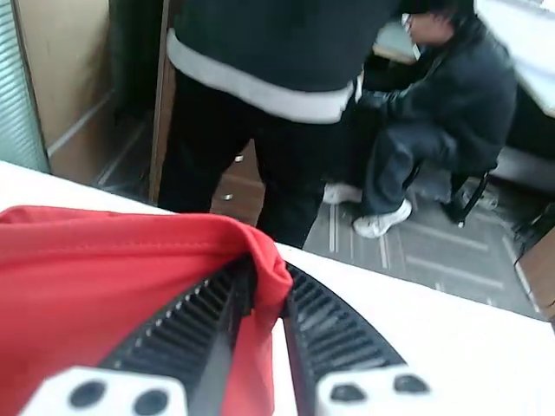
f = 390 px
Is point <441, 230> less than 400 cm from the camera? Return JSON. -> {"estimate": true}
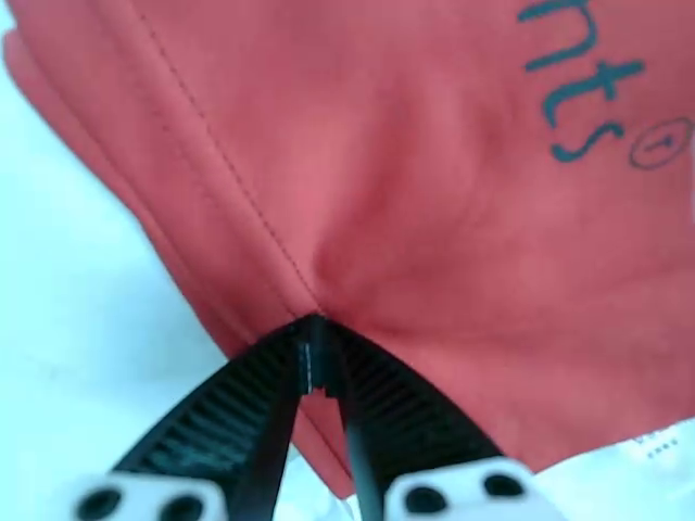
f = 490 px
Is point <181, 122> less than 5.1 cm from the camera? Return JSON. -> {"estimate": false}
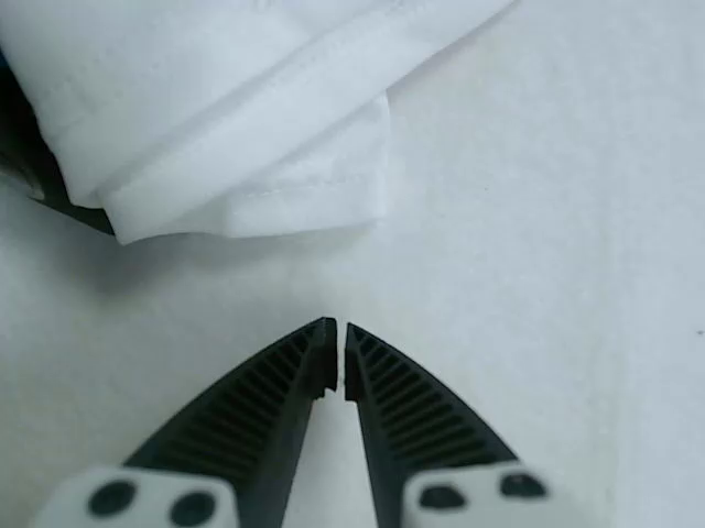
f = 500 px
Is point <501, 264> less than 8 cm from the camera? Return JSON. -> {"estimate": false}
